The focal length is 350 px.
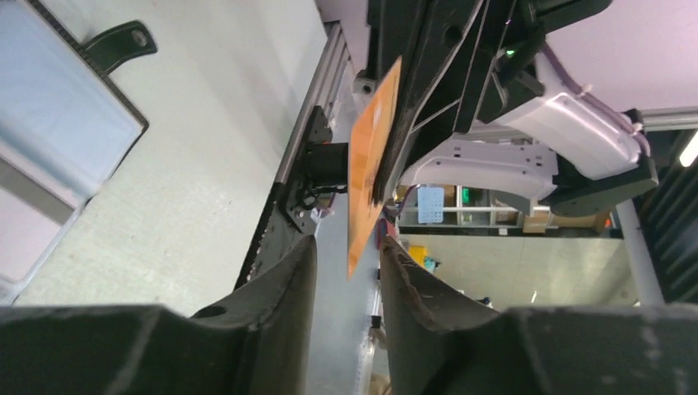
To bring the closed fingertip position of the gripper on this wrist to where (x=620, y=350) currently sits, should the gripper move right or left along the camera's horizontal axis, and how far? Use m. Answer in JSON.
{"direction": "right", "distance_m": 0.026}

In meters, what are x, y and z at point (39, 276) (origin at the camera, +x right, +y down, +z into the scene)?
(-0.181, 0.046, 0.204)

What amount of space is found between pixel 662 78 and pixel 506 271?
414.6cm

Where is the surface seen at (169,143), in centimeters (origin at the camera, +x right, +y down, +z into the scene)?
(-15.2, -4.6, 29.4)

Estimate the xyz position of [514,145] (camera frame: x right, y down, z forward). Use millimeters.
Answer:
(213, -70, 458)

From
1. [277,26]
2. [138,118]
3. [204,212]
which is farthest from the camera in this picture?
[277,26]

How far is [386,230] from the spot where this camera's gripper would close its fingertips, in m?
0.778

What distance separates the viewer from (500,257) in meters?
4.311

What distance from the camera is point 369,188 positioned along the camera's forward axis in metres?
0.154

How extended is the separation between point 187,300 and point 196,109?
0.172 meters

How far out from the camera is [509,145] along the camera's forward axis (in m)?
0.458

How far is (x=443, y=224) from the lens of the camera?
431.1 centimetres

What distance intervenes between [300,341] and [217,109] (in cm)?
31.5

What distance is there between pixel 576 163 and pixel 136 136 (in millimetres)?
430

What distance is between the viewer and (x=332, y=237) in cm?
63.4

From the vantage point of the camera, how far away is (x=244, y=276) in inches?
15.56

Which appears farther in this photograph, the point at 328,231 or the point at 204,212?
the point at 328,231

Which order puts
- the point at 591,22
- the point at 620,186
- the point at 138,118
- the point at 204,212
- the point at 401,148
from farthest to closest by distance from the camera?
1. the point at 591,22
2. the point at 620,186
3. the point at 204,212
4. the point at 138,118
5. the point at 401,148

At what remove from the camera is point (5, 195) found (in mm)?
180

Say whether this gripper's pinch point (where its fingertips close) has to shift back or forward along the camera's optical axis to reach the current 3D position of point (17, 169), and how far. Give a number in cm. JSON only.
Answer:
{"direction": "forward", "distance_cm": 3.6}

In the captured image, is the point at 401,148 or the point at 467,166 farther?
the point at 467,166

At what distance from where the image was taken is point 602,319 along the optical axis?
33mm

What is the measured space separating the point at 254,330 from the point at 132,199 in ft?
0.858

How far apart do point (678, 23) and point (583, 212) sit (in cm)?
33.2

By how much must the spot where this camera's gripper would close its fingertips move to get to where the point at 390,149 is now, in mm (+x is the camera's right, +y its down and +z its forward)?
(19, -40, 7)

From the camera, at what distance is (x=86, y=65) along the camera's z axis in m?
0.224
